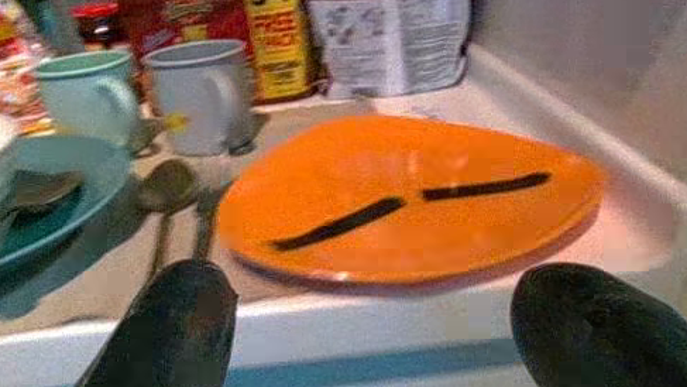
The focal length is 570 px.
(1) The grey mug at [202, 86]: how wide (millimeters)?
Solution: Something like 75 millimeters.
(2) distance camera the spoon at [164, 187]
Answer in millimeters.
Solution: About 389 millimeters from the camera.
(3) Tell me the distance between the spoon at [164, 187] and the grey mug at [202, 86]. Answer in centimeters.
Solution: About 9.0 centimeters apart.
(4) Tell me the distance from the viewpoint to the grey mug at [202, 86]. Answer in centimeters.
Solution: Roughly 42.9 centimeters.
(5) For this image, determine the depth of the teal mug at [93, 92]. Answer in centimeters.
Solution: Estimated at 43.6 centimeters.
